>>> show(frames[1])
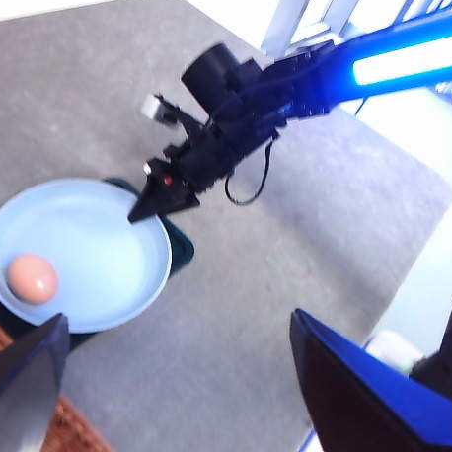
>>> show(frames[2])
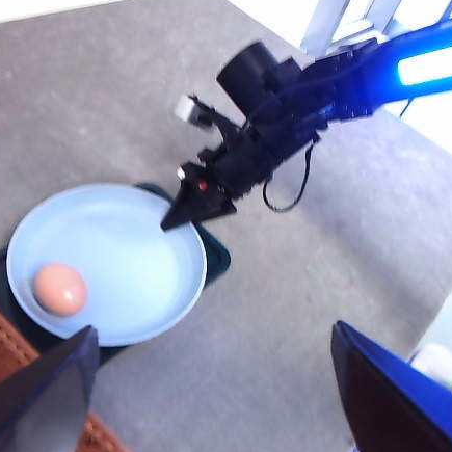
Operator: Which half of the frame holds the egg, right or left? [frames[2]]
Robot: left
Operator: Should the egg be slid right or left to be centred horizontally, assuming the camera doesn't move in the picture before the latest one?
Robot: right
